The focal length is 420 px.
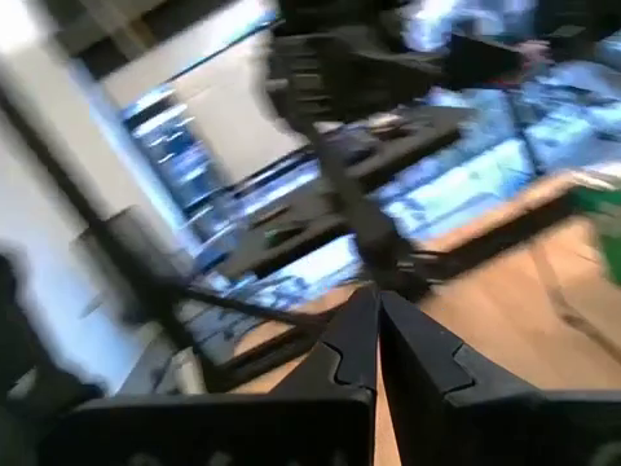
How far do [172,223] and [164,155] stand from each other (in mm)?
575

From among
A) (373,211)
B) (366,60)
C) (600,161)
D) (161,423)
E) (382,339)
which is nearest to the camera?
(161,423)

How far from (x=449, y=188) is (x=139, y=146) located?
262.1 centimetres

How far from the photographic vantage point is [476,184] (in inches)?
123.61

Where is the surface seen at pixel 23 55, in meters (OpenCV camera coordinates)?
(-2.138, -1.334, 3.304)

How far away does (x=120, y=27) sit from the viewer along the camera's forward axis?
3363 mm

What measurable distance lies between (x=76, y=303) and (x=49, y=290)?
23.3 centimetres

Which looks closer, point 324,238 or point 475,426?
point 475,426

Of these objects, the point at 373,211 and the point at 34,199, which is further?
the point at 34,199

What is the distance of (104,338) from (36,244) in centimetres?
83.8

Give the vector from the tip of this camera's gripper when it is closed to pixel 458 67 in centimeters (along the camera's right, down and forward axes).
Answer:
(9.5, -14.7, 20.8)

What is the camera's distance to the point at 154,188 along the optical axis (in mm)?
3694

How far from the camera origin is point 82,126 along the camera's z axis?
345.7 cm

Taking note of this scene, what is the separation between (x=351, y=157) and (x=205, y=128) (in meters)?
2.57

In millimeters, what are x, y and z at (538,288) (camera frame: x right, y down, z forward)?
(313, 75, 548)

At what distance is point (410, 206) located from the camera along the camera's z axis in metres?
3.41

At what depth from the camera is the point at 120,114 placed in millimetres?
3596

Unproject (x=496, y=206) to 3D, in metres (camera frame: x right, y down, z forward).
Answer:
(0.368, -0.052, 0.799)

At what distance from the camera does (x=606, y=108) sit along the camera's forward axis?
276.2 centimetres

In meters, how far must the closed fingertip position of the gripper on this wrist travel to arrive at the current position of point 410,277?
0.59

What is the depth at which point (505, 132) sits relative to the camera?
3.16 m

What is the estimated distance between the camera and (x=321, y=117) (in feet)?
0.94

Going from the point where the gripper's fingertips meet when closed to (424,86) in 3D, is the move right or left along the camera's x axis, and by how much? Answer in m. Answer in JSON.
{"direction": "right", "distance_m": 0.048}

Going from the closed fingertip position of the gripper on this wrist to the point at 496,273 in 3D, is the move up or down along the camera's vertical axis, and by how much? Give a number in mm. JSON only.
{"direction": "down", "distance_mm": 45}

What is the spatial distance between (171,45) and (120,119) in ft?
2.46

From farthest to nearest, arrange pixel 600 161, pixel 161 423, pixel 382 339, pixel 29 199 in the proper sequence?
pixel 29 199 → pixel 600 161 → pixel 382 339 → pixel 161 423
